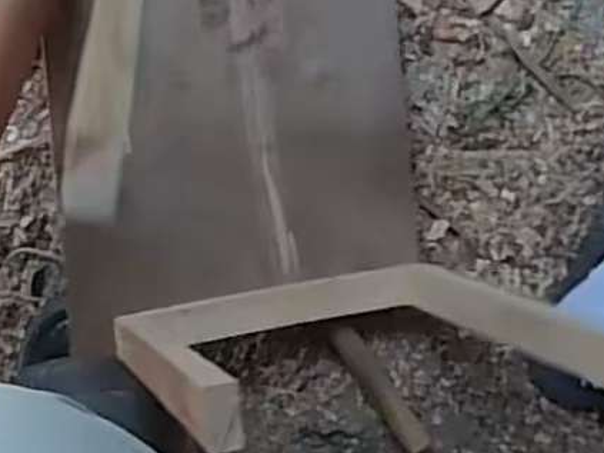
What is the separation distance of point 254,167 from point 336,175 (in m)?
0.071

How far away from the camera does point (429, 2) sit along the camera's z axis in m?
0.716

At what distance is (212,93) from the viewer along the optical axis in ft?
2.028

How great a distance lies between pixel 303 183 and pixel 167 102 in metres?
0.127

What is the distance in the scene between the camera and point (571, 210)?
28.93 inches

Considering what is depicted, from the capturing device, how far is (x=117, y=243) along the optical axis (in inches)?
23.86

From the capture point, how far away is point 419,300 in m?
0.633

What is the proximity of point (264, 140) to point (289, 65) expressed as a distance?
0.205ft

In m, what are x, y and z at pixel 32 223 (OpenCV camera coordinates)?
(-0.222, -0.002, 0.659)

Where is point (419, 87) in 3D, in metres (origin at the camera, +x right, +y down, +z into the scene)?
(0.099, -0.121, 0.721)

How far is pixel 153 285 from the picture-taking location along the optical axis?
2.044 ft

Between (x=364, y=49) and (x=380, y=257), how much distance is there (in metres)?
0.168

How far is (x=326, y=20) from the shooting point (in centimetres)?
64.6

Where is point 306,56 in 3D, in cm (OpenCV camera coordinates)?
(0.3, -13.4, 64.5)

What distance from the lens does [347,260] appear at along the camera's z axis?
2.215ft

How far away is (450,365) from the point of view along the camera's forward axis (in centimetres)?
73.9

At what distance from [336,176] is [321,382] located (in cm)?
17.5
